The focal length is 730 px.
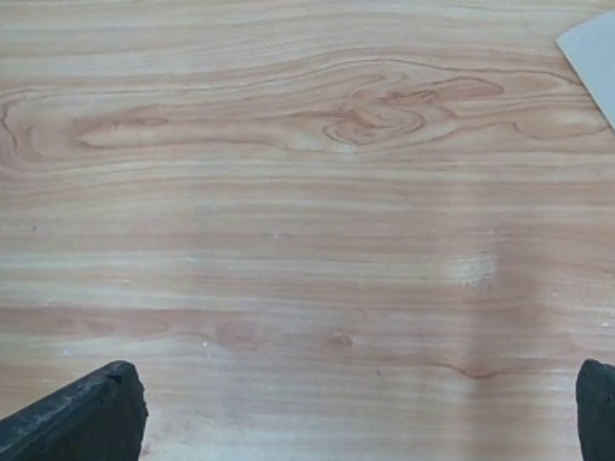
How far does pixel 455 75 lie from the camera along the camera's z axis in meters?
0.34

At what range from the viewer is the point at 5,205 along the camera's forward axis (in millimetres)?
377

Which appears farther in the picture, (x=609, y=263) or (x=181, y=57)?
(x=181, y=57)

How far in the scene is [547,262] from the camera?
0.31 metres

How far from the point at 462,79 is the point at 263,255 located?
0.397 feet

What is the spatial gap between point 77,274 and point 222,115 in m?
0.10

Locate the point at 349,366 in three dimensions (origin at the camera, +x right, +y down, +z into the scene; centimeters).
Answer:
(1.9, 6.0, 32.0)

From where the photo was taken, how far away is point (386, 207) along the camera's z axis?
0.33 meters

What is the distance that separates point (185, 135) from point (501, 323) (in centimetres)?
17.4

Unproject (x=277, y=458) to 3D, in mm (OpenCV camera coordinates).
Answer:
(-13, 101, 318)

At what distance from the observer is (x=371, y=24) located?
1.156 feet

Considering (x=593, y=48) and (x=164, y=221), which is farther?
(x=164, y=221)

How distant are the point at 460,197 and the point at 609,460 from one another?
0.689 ft

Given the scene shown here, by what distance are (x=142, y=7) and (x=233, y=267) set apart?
143 millimetres

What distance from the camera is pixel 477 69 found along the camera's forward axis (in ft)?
1.10

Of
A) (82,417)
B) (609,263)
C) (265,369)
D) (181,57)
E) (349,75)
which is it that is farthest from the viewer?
(181,57)

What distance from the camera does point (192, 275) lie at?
1.135ft

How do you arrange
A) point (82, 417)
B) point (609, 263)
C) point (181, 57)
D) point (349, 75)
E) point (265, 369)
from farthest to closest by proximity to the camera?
point (181, 57), point (349, 75), point (265, 369), point (609, 263), point (82, 417)

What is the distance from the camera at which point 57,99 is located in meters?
0.38

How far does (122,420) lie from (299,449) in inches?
7.55

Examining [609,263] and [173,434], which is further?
[173,434]

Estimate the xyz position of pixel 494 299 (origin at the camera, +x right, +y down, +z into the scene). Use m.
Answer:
(0.081, 0.030, 0.311)

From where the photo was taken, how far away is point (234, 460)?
0.32m
